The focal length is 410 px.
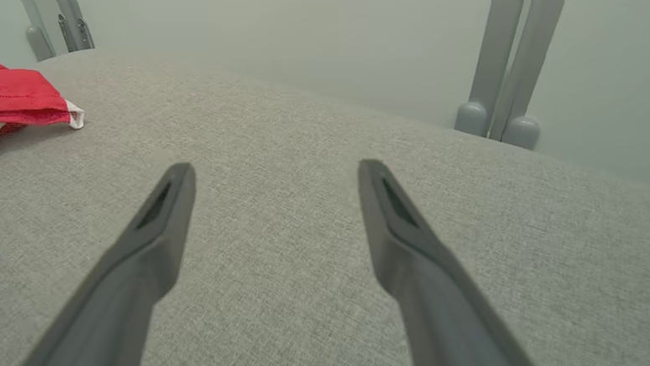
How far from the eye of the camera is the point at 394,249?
0.289 feet

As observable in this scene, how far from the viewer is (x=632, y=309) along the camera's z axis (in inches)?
8.77

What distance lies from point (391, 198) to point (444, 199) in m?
0.189

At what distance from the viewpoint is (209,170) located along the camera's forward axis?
0.957 ft

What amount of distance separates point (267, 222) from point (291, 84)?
0.553m

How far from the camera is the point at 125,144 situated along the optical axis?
31.7cm

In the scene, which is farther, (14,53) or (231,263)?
(14,53)

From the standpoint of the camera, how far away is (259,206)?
0.264 m

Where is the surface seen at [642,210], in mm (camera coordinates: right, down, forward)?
(193, 16, 282)

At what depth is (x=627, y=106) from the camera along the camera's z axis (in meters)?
0.527

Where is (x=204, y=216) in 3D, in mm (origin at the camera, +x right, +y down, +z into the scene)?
(-76, 22, 257)

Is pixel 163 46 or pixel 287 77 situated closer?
pixel 287 77

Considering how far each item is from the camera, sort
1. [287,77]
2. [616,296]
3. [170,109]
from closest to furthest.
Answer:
[616,296] → [170,109] → [287,77]

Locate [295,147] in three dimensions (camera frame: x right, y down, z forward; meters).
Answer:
(-0.023, -0.027, 0.318)

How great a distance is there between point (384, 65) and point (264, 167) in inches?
16.63

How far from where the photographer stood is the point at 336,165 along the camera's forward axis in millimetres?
302

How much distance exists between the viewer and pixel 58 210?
25.9 cm

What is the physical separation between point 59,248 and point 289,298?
14.6 cm

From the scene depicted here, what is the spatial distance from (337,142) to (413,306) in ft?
0.826

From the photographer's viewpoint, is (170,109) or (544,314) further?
(170,109)

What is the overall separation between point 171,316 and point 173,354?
2.0 cm

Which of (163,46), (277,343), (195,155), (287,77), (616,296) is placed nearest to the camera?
(277,343)

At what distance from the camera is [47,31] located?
0.945 m
